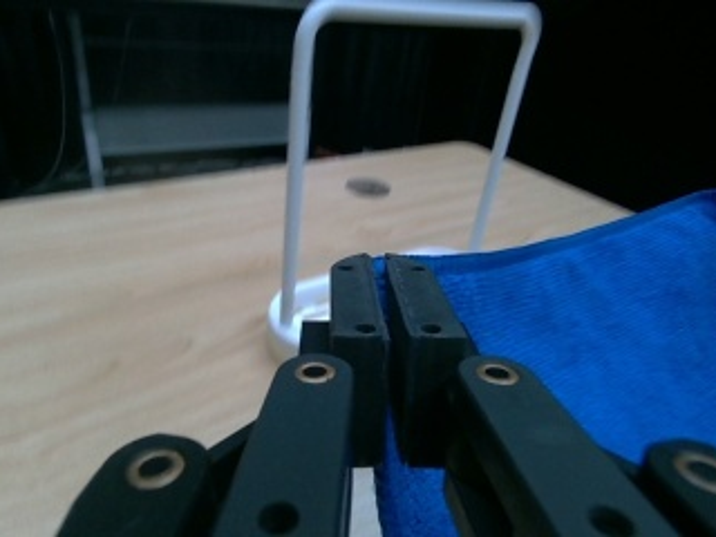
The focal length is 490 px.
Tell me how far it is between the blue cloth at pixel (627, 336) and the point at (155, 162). 213.4 centimetres
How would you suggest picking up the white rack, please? Grip one of its upright bars
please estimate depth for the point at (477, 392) 6.7 centimetres
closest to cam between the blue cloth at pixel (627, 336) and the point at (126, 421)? the blue cloth at pixel (627, 336)
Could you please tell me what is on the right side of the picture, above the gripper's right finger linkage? A blue cloth
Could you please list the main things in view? Blue cloth, white rack, wooden table, black gripper
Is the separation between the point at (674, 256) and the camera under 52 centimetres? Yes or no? yes
